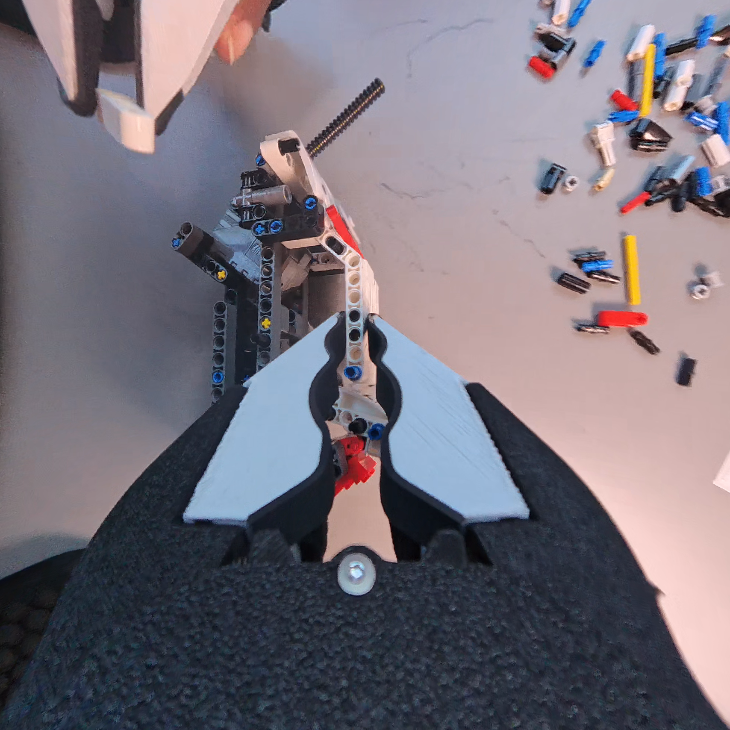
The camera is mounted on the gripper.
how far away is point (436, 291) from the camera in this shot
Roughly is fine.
Roughly 21 cm
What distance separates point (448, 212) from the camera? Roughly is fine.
Roughly 21 cm
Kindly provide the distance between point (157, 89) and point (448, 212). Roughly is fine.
Roughly 16 cm
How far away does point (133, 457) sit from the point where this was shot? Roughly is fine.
Roughly 22 cm
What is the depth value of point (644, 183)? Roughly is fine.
Roughly 20 cm
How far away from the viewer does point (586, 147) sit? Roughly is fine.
Roughly 20 cm
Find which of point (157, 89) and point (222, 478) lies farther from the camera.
Point (157, 89)
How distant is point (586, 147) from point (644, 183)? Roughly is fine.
Roughly 4 cm
